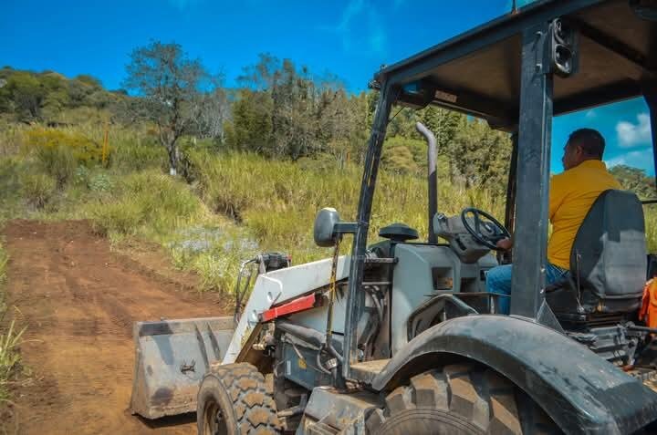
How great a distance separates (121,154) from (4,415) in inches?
627

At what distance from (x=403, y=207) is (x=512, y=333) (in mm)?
9913

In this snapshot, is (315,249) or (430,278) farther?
(315,249)

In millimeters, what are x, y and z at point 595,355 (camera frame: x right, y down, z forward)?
(856, 442, 1664)

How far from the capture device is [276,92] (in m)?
18.2

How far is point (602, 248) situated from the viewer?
2115 mm

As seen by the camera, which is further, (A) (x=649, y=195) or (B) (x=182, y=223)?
(B) (x=182, y=223)

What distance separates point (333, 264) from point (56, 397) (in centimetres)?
360

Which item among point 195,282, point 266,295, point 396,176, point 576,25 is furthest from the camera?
point 396,176

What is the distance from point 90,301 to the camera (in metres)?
8.59

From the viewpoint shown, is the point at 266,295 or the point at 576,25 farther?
the point at 266,295

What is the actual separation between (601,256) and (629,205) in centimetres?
32

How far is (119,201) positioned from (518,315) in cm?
1408

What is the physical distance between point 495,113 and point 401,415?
6.64 feet

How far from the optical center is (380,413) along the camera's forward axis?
7.13 ft

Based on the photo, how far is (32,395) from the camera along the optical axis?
4.81 meters

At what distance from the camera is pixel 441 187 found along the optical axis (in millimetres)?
10211

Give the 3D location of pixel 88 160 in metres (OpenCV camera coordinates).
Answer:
(-8.34, -2.00, 18.06)

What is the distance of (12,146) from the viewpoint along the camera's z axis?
18656mm

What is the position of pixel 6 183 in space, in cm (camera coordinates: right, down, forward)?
(-907, -95, 1462)

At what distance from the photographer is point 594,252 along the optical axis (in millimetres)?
2135

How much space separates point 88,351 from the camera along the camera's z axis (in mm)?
6285

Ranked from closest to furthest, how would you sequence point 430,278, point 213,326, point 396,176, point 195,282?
1. point 430,278
2. point 213,326
3. point 195,282
4. point 396,176
